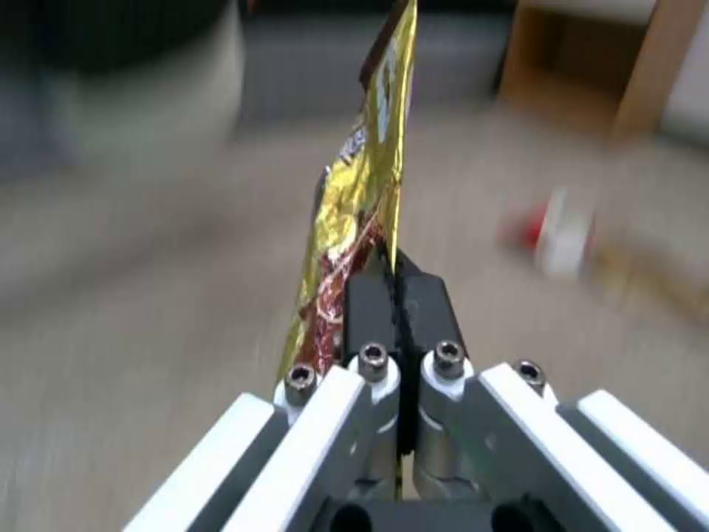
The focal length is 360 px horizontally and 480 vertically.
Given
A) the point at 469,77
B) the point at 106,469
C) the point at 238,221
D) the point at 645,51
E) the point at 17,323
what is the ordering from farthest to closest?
the point at 469,77, the point at 645,51, the point at 238,221, the point at 17,323, the point at 106,469

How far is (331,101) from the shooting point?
3.059 feet

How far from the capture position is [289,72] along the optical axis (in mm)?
858

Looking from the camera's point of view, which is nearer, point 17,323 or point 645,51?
point 17,323

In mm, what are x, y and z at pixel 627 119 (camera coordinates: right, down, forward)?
(779, -322, 1022)

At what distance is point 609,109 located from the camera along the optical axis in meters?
1.142

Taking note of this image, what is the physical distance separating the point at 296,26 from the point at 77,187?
21.42 inches

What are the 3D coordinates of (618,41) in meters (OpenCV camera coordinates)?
(0.810, -0.525, 1.098)

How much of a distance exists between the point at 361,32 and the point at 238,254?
54.2cm

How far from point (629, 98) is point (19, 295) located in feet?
4.587

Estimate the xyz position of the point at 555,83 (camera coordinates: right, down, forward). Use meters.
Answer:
(0.722, -0.504, 1.291)

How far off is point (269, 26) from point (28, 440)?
0.699m

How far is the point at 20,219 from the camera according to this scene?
679mm

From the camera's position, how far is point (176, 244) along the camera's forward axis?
666mm

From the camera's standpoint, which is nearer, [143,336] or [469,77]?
[143,336]

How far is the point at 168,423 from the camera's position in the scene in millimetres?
414

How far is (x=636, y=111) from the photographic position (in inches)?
40.73

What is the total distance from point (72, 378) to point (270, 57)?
0.623 meters

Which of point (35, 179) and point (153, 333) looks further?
point (35, 179)

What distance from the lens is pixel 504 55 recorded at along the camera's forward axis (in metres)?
1.223

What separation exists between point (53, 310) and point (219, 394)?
0.296m

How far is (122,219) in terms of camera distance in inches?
27.86

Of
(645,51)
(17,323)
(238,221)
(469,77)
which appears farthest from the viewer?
(469,77)
